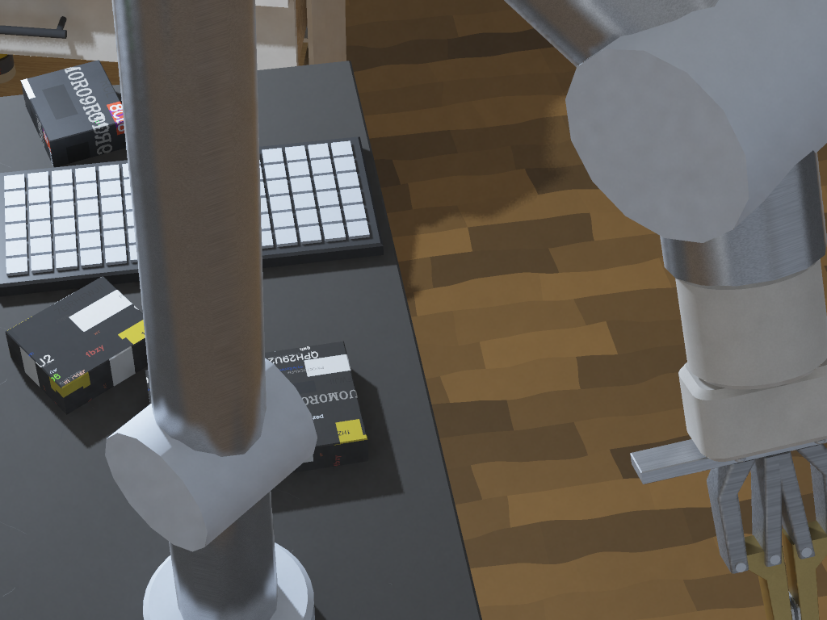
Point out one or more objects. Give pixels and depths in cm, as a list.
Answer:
- keyboard [95, 223]: 150.9 cm

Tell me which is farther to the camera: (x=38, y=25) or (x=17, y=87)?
(x=17, y=87)

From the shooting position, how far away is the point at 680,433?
2.581 meters

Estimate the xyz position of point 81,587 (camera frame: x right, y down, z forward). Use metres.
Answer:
(-0.225, 0.187, 1.293)

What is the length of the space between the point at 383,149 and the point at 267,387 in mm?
1875

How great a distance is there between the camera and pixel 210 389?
1041mm

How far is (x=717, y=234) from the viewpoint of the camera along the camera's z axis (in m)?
0.725

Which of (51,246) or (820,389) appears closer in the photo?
(820,389)

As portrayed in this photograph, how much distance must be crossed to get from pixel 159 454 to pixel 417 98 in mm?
2023

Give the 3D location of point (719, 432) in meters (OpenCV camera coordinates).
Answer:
(0.124, 0.050, 0.775)

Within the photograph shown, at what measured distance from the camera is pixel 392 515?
133.7 cm

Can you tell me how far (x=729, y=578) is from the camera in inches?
95.23

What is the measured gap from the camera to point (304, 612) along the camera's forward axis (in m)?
1.239

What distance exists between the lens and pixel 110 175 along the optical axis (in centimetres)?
154.7

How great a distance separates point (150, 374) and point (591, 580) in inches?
56.48

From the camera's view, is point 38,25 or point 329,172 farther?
point 38,25

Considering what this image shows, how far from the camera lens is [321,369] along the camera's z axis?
1394mm

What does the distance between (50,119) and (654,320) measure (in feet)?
4.352
